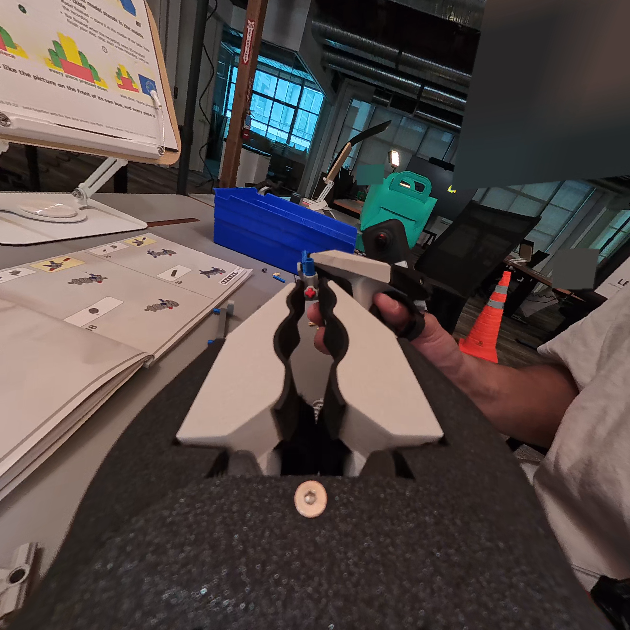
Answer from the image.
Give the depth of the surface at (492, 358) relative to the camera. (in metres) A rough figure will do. 2.16
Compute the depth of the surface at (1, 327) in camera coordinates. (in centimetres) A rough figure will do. 21
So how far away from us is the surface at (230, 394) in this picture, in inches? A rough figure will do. 3
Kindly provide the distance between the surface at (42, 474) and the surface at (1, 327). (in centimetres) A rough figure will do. 13
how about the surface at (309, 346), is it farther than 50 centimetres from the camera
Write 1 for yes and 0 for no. 0
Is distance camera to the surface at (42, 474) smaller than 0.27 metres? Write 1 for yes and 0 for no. 1
